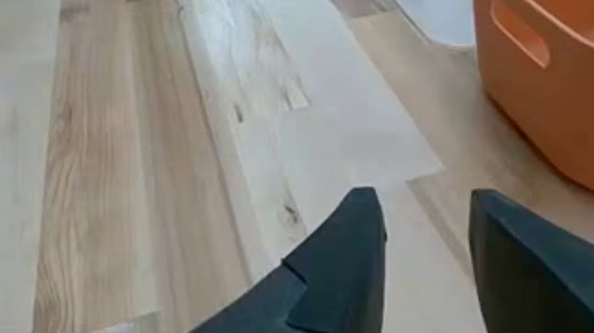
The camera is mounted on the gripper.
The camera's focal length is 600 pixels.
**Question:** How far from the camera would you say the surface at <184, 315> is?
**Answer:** Roughly 22.9 cm.

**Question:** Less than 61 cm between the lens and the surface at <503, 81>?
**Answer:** Yes.

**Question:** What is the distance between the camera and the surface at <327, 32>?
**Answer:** Roughly 36.8 cm.

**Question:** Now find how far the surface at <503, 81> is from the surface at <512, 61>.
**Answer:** Roughly 1.8 cm.

